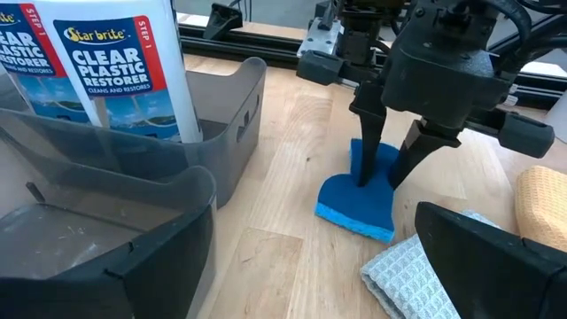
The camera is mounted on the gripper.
* **the spot at pixel column 367, row 303 z distance from camera (cm):** 19.3
* **3D dist the spot at pixel column 527, row 268 to the white bottles at column 116, row 62 (cm):** 20.8
* **foreground pick, the spot at pixel column 531, row 222 vs the white bottles at column 116, row 62:** white bottles at column 116, row 62
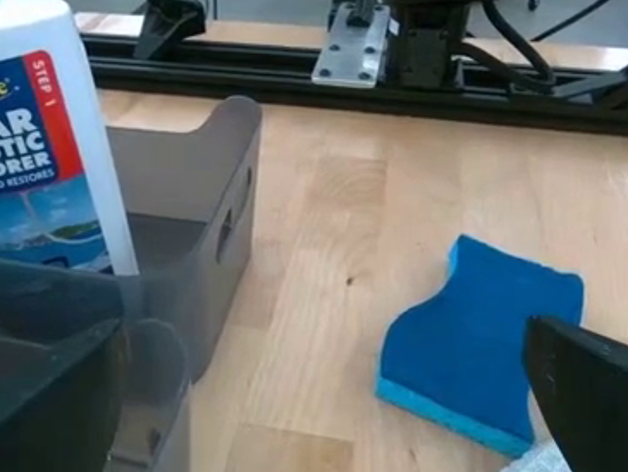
* **the blue sponge at column 477, row 336 z distance from camera (cm):** 25.2
* **3D dist the blue sponge at column 477, row 336 to the spot at pixel column 93, row 462 (cm):** 19.7
* **foreground pick, the spot at pixel column 269, row 452 vs the spot at pixel column 320, row 269:** spot at pixel column 269, row 452
